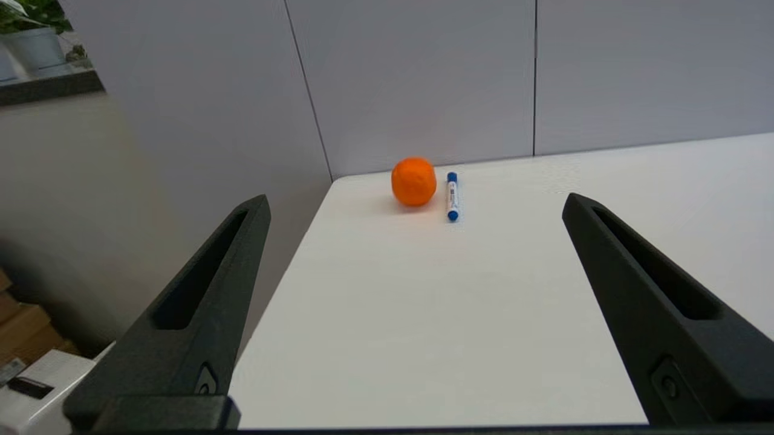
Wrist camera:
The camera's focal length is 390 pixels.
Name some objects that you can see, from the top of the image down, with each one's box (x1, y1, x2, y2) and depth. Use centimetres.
- orange ball: [391, 157, 437, 207], 61.0 cm
- blue and white marker: [447, 172, 459, 222], 63.8 cm

